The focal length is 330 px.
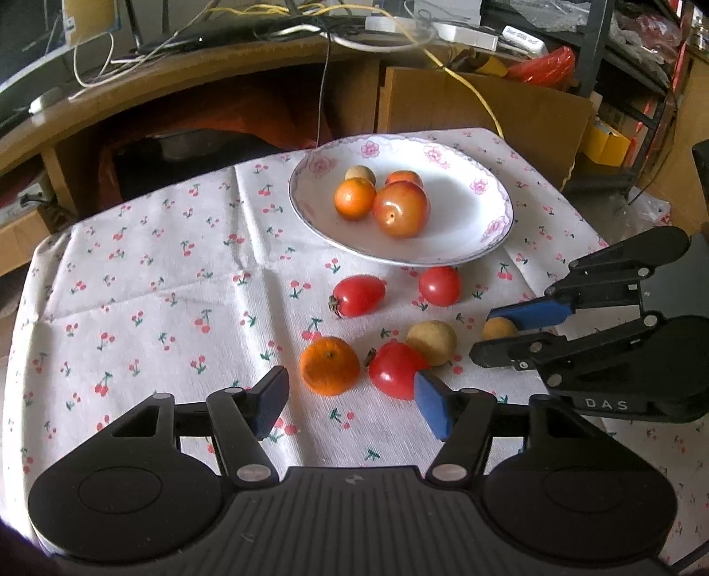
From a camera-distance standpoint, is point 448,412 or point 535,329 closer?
point 448,412

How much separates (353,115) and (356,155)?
186mm

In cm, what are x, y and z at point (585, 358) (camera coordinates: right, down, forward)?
(10.4, 2.7, 12.1)

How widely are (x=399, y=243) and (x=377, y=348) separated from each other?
85 millimetres

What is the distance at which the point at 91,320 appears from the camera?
0.20 m

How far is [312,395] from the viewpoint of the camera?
180 mm

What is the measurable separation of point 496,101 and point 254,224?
0.36 metres

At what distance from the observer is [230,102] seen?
1.152 ft

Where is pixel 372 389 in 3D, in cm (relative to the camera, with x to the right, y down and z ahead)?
(1.1, 5.2, 18.4)

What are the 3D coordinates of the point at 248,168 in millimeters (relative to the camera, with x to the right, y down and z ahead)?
(-106, -131, 306)

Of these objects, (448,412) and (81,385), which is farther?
(81,385)

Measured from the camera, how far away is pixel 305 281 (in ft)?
0.75

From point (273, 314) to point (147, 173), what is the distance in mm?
318

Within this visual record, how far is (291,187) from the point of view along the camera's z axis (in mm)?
241

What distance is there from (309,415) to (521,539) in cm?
14.5

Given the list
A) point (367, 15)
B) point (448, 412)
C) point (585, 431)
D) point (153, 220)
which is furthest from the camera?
point (367, 15)

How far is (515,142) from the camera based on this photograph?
1.397 ft

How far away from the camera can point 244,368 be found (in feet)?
0.61

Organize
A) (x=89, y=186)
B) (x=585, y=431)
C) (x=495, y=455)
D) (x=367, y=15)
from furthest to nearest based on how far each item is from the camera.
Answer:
(x=367, y=15) > (x=89, y=186) > (x=495, y=455) > (x=585, y=431)

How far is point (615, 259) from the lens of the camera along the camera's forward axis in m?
0.15

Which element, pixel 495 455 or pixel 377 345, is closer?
pixel 495 455

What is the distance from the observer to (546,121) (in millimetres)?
415

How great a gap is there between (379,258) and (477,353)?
8.1cm
